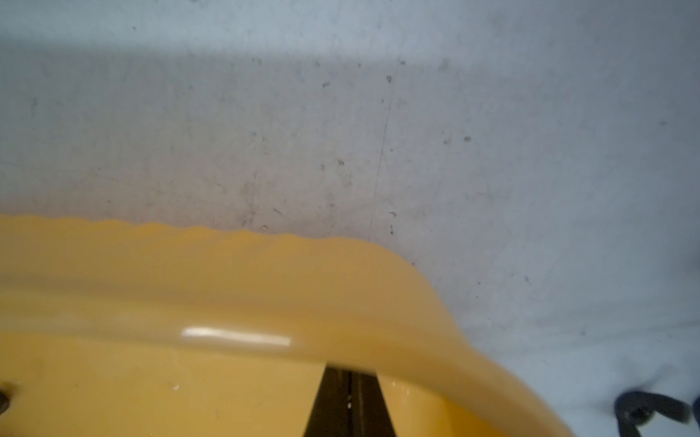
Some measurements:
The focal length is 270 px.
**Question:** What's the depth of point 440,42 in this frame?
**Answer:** 8.0 centimetres

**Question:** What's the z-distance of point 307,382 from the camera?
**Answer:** 11.5 centimetres

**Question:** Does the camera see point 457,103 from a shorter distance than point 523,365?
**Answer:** Yep

